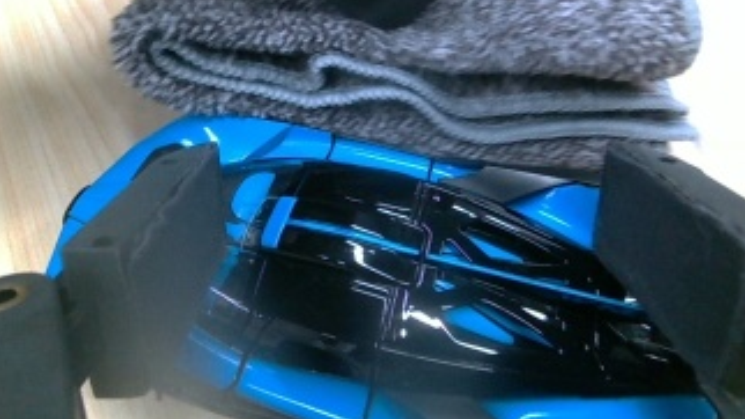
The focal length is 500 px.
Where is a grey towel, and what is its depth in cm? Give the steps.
Pixel: (517, 82)
Edges: (119, 18), (697, 18)
Size in pixels = 697 - 119 = 578 px
Real size ≈ 13.6 cm
Depth = focal length · real size / size in pixels = 500 · 13.6 / 578 = 11.8 cm
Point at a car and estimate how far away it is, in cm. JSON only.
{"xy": [412, 299], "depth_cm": 8.9}
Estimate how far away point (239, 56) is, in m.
0.13
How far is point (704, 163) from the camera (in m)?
0.14
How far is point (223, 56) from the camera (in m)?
0.12
